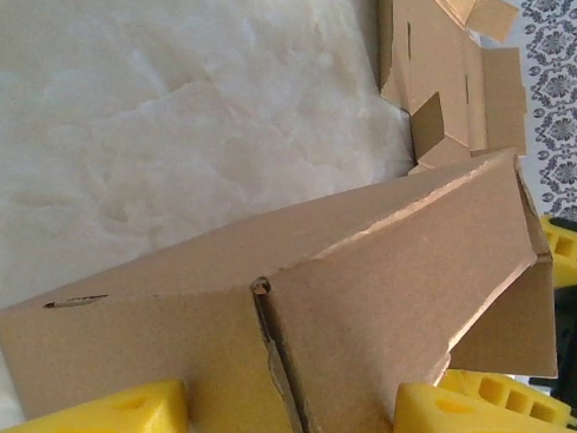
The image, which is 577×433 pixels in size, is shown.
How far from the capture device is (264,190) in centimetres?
29.2

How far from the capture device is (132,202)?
223 mm

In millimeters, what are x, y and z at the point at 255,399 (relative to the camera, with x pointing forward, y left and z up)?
(80, 6, -32)

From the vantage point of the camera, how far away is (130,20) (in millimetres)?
233

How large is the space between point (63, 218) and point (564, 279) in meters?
0.246

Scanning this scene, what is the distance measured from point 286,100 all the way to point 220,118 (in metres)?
0.063

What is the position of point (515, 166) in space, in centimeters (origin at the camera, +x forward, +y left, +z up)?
(18.0, -8.8, 1.9)

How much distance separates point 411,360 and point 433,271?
1.01 inches

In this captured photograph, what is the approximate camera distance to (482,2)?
0.573 meters

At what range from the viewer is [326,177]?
0.341 metres

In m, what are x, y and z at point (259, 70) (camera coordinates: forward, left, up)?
(0.299, 0.019, 0.093)

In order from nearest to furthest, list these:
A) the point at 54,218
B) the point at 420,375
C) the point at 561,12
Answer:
the point at 420,375, the point at 54,218, the point at 561,12

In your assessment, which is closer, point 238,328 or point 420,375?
point 238,328

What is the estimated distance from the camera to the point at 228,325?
8.0cm

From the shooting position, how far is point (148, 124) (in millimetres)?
234

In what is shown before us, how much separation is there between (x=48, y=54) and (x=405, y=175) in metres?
0.313

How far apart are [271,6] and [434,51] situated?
0.255 meters

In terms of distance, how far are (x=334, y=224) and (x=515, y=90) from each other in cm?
58.4

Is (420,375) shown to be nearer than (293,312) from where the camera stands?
No

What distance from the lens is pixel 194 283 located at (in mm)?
95

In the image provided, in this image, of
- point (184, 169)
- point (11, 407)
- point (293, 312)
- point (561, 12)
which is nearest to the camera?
point (293, 312)

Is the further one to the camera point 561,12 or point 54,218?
point 561,12

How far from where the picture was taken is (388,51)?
1.319 feet
